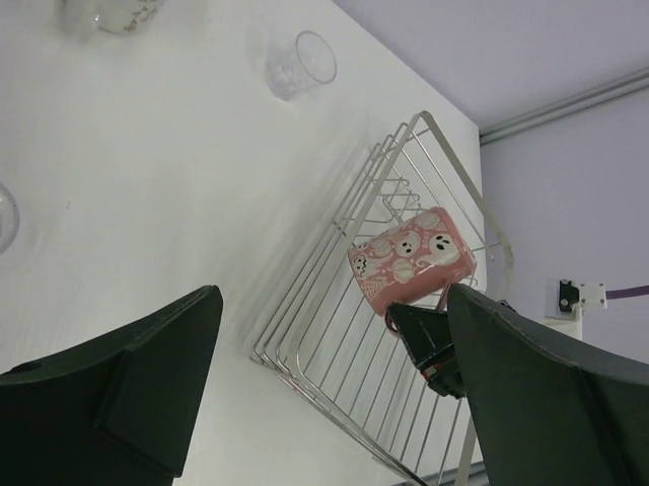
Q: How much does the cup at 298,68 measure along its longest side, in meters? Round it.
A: My estimate is 0.09 m.
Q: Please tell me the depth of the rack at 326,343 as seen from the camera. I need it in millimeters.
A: The depth is 492 mm.
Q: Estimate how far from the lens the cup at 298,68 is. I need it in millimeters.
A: Roughly 450 mm.
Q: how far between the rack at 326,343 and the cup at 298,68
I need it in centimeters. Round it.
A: 33 cm
